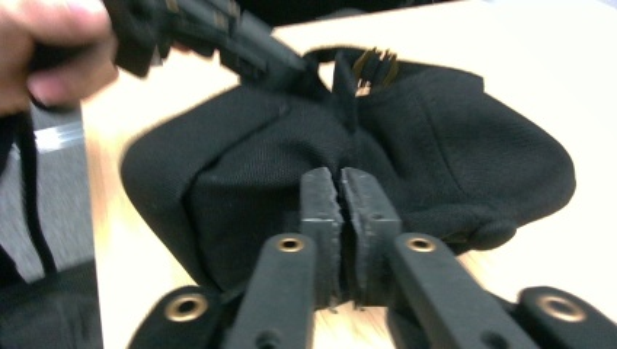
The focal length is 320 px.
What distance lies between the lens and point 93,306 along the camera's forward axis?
268mm

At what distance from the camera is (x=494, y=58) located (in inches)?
15.71

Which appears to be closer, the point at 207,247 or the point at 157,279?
the point at 207,247

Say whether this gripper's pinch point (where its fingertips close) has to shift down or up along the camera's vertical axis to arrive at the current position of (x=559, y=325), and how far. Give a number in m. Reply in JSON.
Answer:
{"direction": "down", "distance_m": 0.017}

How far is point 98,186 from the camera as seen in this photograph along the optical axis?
0.235 metres

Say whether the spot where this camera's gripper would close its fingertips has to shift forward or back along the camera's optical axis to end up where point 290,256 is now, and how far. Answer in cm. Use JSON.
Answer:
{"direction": "back", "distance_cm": 4.6}

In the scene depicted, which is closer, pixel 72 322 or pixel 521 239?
pixel 521 239

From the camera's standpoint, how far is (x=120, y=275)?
0.195 m

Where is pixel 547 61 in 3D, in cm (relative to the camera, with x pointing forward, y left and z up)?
(40.5, -30.9, 14.5)

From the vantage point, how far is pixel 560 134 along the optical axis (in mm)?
314

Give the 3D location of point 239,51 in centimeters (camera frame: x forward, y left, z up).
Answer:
(15.6, 3.4, 6.1)

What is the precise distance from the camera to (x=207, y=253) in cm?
13.3

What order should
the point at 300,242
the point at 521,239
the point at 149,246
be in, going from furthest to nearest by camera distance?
the point at 521,239 > the point at 149,246 > the point at 300,242

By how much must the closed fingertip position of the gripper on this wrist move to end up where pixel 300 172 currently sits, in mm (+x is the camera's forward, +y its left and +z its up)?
(9, 12, 7)

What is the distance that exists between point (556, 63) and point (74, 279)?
599mm

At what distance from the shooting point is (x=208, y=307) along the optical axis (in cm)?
5.5

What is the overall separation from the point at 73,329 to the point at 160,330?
281 millimetres

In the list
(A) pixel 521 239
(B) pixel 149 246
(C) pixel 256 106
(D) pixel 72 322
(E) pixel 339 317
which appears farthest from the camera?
(D) pixel 72 322

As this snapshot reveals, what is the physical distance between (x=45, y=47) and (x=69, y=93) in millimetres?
22

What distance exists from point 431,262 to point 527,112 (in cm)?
34.9

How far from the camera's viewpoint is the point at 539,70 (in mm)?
389

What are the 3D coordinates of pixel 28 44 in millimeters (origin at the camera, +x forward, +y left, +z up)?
(146, 130, 60)

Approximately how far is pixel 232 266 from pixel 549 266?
22.1cm

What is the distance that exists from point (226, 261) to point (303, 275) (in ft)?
0.267

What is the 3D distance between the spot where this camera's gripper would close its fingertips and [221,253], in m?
0.056

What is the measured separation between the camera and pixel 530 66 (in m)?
0.394

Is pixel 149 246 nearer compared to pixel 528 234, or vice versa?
pixel 149 246
